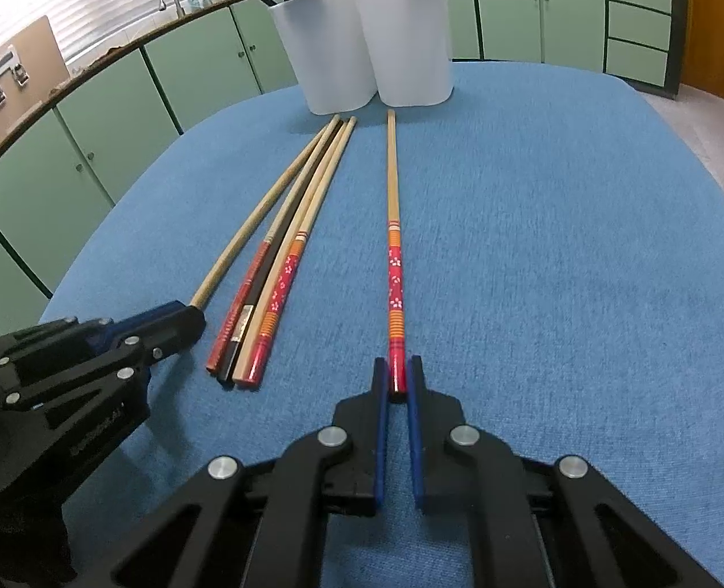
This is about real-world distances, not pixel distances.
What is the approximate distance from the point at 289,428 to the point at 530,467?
0.087 metres

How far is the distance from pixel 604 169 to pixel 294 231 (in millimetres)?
189

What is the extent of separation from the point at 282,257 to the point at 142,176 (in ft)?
1.079

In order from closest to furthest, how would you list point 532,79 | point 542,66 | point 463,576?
point 463,576, point 532,79, point 542,66

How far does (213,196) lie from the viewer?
25.4 cm

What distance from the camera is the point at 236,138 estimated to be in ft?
1.078

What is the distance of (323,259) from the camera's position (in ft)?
0.570

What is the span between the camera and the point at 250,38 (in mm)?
1308

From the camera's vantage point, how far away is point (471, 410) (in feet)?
0.360

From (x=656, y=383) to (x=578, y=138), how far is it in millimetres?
179

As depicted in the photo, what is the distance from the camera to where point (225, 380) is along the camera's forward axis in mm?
139

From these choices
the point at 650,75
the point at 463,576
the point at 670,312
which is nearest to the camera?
the point at 463,576

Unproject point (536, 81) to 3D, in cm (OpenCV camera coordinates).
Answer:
(16.6, -20.9, 26.5)

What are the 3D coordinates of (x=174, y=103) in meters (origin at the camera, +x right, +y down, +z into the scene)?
(-0.815, -0.784, 1.165)

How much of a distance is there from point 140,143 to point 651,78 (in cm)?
248.9

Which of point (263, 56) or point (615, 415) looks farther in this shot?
point (263, 56)

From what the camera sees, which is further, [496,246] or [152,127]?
[152,127]

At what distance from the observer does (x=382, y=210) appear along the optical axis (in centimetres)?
18.6

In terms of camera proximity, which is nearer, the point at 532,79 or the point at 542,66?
the point at 532,79

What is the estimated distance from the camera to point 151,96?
106.3cm

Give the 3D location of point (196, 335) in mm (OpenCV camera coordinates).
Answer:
(-83, 21, 160)

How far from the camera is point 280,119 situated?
0.326 meters

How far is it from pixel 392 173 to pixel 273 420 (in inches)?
5.92
